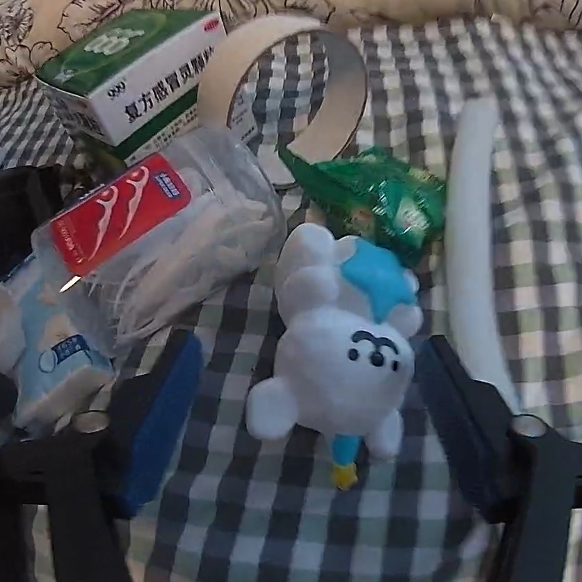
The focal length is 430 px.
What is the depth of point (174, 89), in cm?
17.8
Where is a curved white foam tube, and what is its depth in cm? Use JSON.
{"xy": [475, 333], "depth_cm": 14.7}
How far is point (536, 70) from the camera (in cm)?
24.0
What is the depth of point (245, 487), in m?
0.120
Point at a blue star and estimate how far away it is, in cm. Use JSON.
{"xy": [374, 270], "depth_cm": 12.5}
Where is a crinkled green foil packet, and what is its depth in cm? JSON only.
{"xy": [370, 195], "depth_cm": 15.5}
